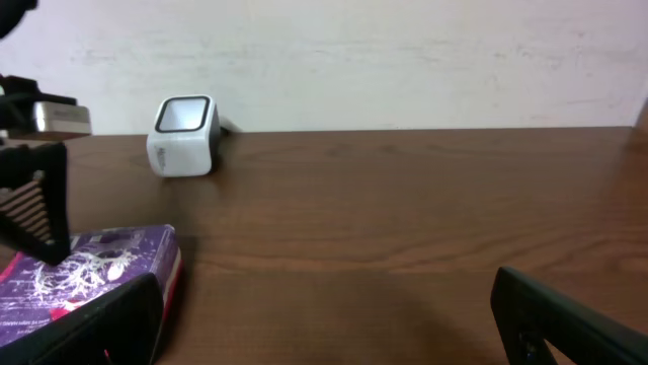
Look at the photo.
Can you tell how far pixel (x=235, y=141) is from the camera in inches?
22.8 inches
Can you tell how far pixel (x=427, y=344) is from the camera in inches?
10.0 inches
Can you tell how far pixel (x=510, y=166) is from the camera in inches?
19.0 inches
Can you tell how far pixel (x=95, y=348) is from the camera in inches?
2.6 inches
